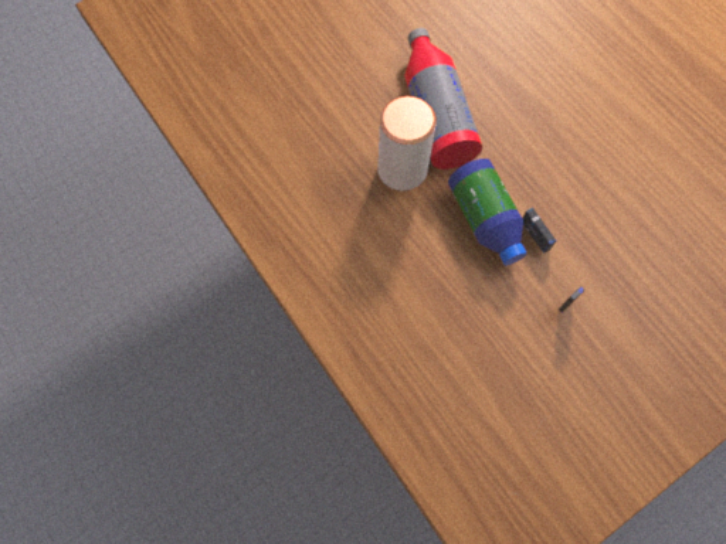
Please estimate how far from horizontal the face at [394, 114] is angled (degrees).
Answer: 1°
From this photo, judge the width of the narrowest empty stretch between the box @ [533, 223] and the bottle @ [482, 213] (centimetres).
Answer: 1.1 cm
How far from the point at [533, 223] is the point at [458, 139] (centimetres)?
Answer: 14.1 cm
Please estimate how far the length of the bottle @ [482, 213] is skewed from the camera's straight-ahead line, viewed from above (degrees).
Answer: 23°
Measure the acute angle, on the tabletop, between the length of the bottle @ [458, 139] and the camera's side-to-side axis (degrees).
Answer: 77°
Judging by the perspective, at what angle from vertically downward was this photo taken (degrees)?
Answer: 21°
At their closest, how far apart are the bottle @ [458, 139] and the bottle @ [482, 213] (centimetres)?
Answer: 2.3 cm
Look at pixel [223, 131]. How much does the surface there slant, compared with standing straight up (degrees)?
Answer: 90°
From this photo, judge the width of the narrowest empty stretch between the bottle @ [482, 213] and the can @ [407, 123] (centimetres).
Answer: 3.2 cm
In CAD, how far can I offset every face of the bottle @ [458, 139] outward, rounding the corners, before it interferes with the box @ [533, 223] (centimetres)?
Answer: 10.0 cm
